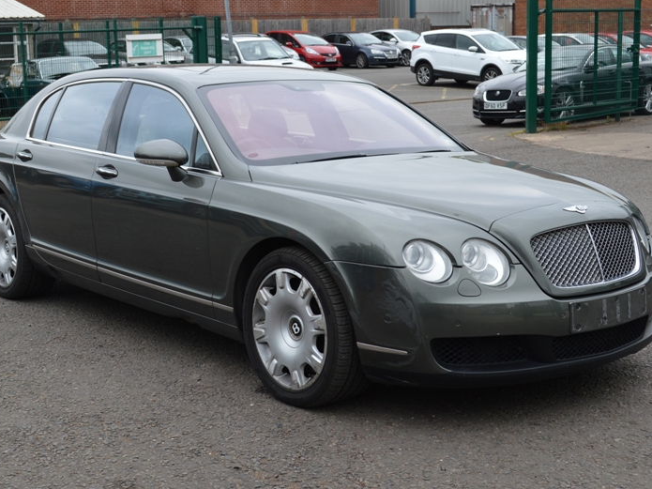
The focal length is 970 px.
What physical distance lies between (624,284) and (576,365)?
1.43 ft

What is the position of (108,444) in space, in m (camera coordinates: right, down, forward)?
(-0.90, 0.82, 3.99)

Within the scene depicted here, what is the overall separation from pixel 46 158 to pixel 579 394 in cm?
345

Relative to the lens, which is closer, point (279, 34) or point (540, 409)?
point (540, 409)

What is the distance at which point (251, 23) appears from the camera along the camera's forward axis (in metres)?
47.6

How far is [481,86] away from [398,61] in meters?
22.9

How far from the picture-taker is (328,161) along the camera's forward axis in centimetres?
487

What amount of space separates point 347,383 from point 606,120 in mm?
15434

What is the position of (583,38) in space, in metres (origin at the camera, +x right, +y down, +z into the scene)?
(4.43, -3.54, 16.76)

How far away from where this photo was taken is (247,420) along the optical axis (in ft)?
13.9

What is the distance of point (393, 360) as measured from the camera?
3.98 meters

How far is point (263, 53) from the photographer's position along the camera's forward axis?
89.5 ft

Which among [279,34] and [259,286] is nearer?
[259,286]

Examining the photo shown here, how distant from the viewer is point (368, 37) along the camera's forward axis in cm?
4073

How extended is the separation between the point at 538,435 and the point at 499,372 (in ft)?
1.00

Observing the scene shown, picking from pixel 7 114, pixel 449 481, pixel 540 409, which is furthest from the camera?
pixel 7 114

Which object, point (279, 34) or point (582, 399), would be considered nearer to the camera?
point (582, 399)

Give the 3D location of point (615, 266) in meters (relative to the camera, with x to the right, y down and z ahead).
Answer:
(1.26, 0.09, 4.24)

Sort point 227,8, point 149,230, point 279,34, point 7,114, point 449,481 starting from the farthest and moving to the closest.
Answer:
point 279,34 → point 227,8 → point 7,114 → point 149,230 → point 449,481

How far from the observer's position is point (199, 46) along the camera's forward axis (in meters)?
21.9

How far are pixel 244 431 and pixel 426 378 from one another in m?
0.80

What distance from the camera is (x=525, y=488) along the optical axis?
11.4 ft

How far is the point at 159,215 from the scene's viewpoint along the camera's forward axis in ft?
16.3
